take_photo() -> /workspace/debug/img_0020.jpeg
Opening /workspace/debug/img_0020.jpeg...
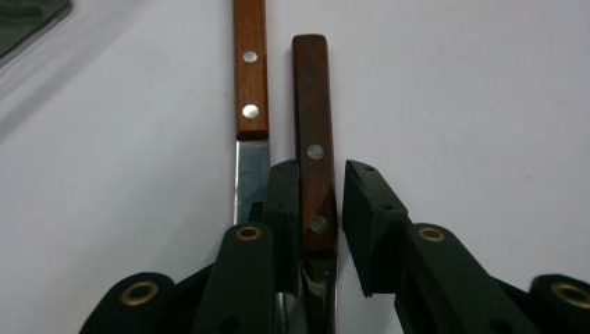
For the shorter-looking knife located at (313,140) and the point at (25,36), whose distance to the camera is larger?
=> The point at (25,36) is further.
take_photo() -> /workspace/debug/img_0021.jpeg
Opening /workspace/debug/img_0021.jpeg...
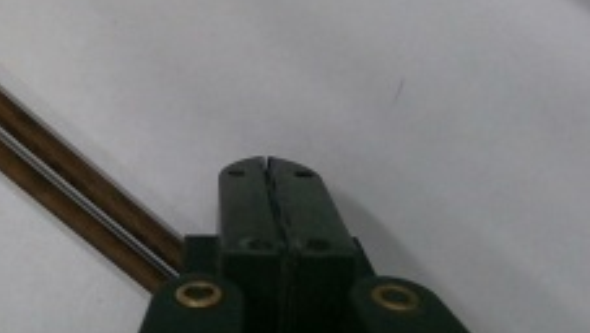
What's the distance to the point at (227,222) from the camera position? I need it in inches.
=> Its depth is about 3.1 inches.
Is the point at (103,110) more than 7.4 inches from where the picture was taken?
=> no
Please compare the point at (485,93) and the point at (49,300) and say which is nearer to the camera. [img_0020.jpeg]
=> Pretty sure it's the point at (49,300).
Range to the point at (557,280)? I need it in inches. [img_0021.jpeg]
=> Roughly 4.6 inches from the viewpoint.
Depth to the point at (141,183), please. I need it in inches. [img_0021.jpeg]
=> I'd say 4.4 inches.
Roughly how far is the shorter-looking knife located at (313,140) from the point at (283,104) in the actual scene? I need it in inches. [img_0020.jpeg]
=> ~1.5 inches
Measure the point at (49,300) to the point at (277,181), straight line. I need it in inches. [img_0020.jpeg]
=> About 3.3 inches apart.
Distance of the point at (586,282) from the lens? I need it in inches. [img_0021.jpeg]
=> It's roughly 4.6 inches from the lens.
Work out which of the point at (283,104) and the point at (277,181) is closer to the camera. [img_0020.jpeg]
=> Closer: the point at (277,181)
